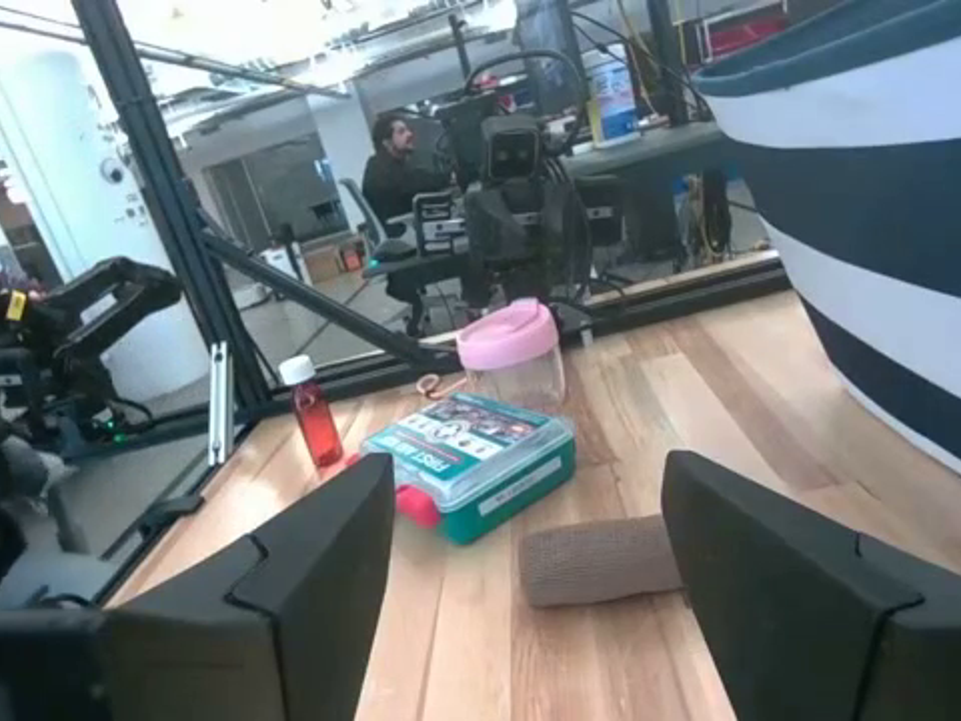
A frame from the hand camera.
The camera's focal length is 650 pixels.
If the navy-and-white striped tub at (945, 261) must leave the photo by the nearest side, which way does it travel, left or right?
right
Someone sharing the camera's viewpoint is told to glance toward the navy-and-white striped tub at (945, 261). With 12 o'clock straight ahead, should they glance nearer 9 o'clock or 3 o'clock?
3 o'clock
